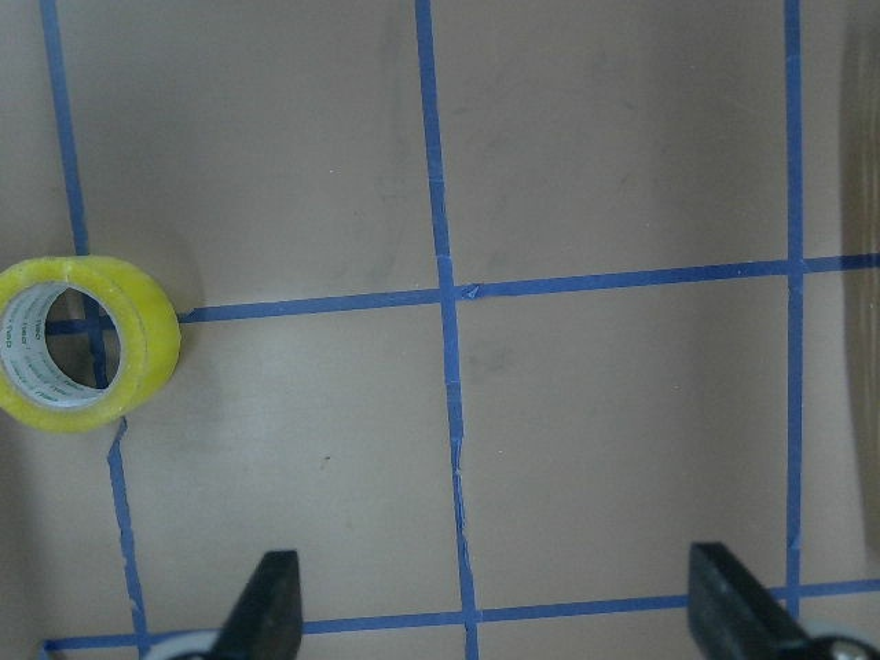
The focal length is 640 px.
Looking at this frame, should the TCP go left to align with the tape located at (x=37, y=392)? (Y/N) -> Y
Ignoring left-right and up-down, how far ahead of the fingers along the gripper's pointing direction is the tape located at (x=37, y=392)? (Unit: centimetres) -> Around 25.0 cm forward.
